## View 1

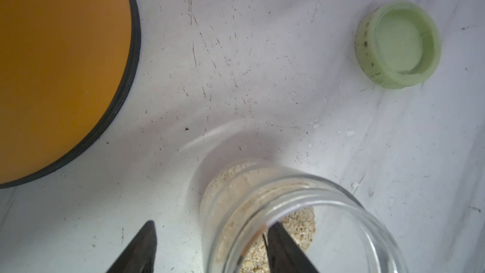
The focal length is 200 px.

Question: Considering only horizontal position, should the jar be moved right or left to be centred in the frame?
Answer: Left

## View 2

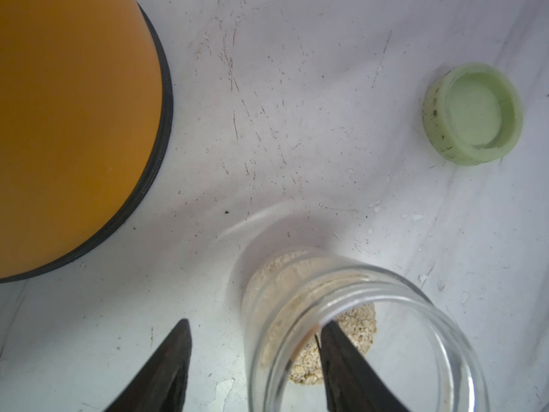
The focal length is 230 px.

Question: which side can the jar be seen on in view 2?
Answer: Right

